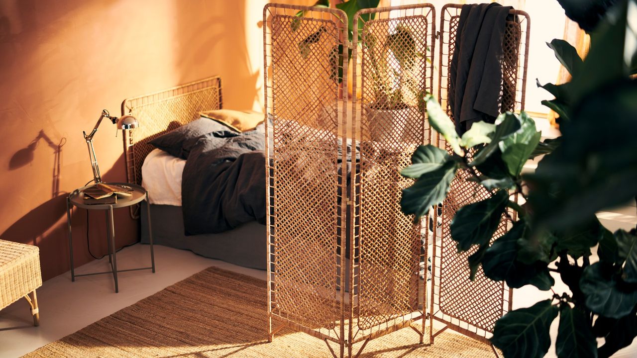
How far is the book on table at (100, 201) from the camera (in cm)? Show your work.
Endpoints: (83, 202), (117, 198)
True size ≈ 19.7 cm
Apparent size = √((117 - 83)² + (202 - 198)²) = 34 px
Focal length ≈ 630 px
Distance = focal length × true size / apparent size = 630 × 19.7 / 34 = 365.0 cm
